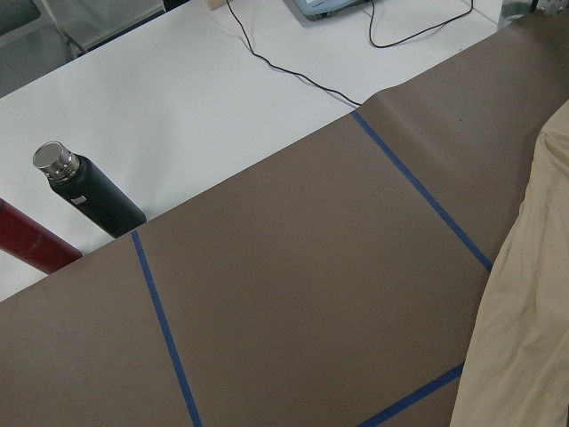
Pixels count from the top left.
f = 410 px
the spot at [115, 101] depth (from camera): 972 mm.
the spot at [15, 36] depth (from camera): 1795 mm.
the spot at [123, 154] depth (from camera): 883 mm.
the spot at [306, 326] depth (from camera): 522 mm.
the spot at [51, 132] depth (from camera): 964 mm.
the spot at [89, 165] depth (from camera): 632 mm.
